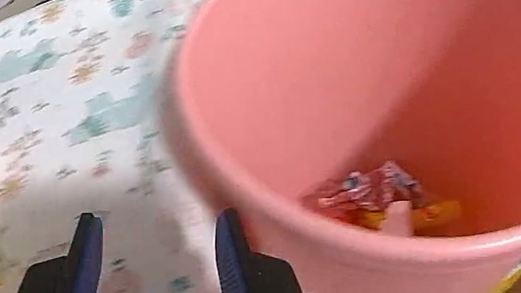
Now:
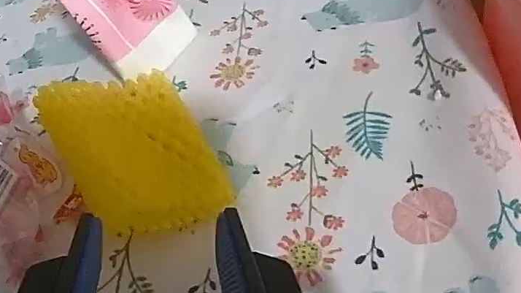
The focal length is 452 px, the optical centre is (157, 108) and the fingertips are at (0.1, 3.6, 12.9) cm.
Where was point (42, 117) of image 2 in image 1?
out of view
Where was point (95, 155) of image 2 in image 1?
out of view
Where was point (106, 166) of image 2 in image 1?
out of view
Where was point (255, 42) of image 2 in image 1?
[28, 160]
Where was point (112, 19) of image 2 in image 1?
out of view
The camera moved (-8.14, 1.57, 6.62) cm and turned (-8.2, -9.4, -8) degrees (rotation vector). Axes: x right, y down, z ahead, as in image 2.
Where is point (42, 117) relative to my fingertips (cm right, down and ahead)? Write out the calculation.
Match in image 1: out of view, so can't triangulate
Estimated depth ≈ 16.9 cm
Right of the camera = (x − centre x) × depth ÷ focal length = (42 − 157) × 16.9 ÷ 452 = -4.3 cm
Down from the camera = (y − centre y) × depth ÷ focal length = (117 − 108) × 16.9 ÷ 452 = 0.3 cm
From the fingertips = (right, down, depth) − fingertips = (-4.3, 0.3, 16.9) − (0.1, 3.6, 12.9) = (-4.4, -3.3, 4.0) cm
Would closing now pinch that exact spot? no
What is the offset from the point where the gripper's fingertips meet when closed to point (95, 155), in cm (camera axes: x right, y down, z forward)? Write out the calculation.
Match in image 1: out of view, so can't triangulate
Estimated depth ≈ 16.2 cm
Right of the camera = (x − centre x) × depth ÷ focal length = (95 − 157) × 16.2 ÷ 452 = -2.2 cm
Down from the camera = (y − centre y) × depth ÷ focal length = (155 − 108) × 16.2 ÷ 452 = 1.7 cm
From the fingertips = (right, down, depth) − fingertips = (-2.2, 1.7, 16.2) − (0.1, 3.6, 12.9) = (-2.3, -1.9, 3.3) cm
Would closing now pinch that exact spot? no
